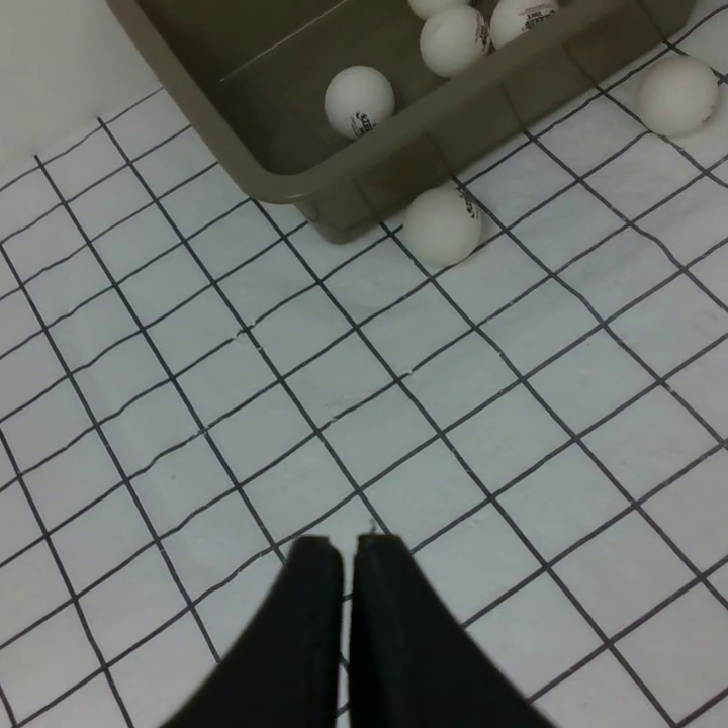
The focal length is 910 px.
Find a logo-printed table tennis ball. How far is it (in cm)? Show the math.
Location: (359, 92)
Endpoints: (327, 119), (387, 80)
Size in pixels = √((387 - 327)² + (119 - 80)²) = 72 px
True size ≈ 4.0 cm
Depth = focal length × true size / size in pixels = 910 × 4.0 / 72 = 50.6 cm
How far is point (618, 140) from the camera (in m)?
0.490
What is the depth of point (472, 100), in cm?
43.1
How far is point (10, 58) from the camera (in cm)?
53.8
